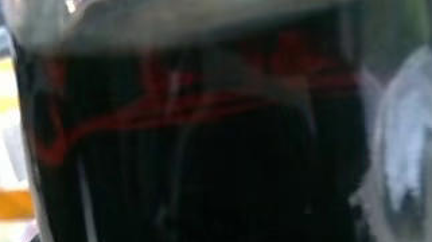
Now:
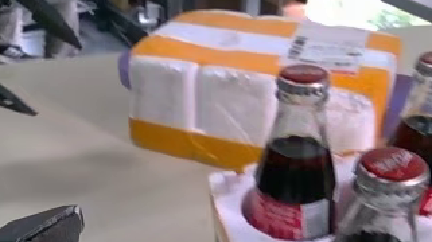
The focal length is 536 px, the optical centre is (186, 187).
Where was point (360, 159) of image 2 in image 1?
moved
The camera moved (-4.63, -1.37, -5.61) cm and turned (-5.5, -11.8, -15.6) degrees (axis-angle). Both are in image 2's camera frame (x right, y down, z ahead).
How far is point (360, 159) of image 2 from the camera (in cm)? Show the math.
In image 1: it moved, so can't triangulate
Estimated depth ≈ 21.1 cm
